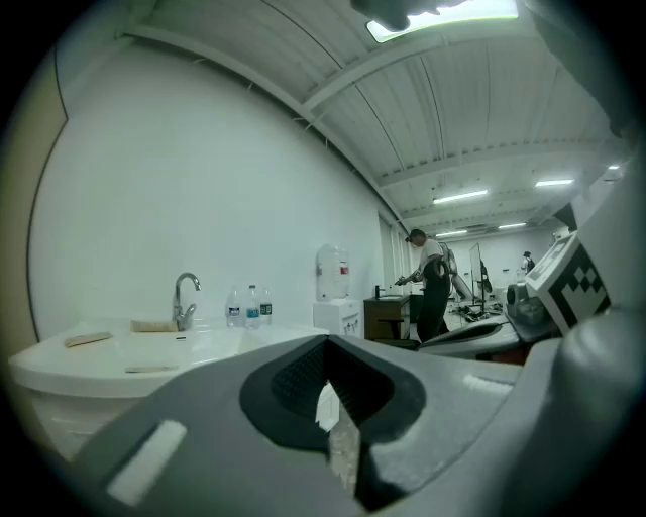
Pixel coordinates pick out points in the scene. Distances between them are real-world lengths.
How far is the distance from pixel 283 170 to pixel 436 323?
1603mm

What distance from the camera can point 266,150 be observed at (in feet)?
3.345

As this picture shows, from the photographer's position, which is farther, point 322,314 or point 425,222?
point 425,222

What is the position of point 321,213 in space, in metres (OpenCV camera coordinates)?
(-0.030, -0.451, 1.462)

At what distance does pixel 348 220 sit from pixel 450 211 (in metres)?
3.383

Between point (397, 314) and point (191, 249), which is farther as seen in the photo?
point (397, 314)

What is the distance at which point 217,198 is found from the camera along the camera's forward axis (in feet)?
2.412

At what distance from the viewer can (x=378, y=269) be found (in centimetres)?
246.3

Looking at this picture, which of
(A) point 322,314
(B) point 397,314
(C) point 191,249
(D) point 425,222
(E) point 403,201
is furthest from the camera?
(D) point 425,222

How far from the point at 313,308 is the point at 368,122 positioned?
220.3 cm

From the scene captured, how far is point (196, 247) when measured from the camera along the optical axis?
638mm

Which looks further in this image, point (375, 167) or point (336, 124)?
point (375, 167)

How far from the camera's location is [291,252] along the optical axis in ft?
3.677

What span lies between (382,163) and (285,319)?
8.580 feet

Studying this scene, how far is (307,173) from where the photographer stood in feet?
4.480

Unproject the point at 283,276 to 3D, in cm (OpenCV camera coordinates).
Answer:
(-29.0, 11.9, 104.2)

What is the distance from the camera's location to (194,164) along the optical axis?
24.51 inches

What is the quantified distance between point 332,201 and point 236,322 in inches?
57.61

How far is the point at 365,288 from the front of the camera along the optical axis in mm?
2026

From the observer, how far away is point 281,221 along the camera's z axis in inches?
42.51

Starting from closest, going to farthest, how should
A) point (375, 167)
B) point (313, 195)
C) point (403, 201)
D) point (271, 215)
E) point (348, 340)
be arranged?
point (348, 340)
point (271, 215)
point (313, 195)
point (375, 167)
point (403, 201)

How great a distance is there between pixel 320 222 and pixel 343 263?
477mm

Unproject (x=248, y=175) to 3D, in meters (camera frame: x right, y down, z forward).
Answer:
(-0.515, -0.574, 0.899)
